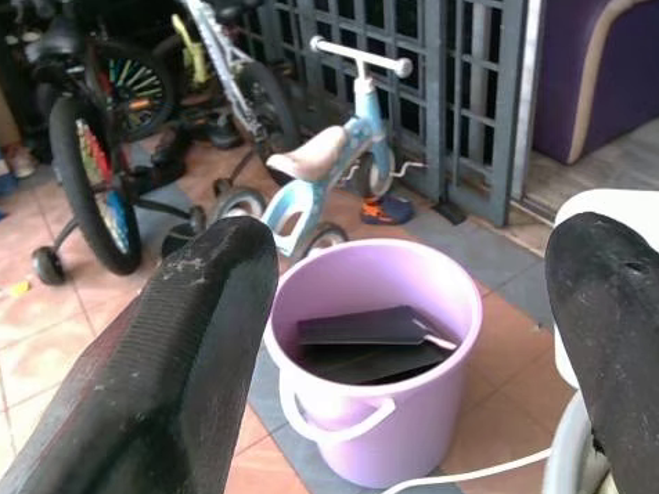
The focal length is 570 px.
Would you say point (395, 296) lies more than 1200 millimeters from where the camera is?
Nope.
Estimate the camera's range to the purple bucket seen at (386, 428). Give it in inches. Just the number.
30.3
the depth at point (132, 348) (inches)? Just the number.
2.5
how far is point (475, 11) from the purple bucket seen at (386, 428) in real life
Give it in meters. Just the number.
0.841
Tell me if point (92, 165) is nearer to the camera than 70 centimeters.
Nope.
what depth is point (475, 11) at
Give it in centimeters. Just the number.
111.5
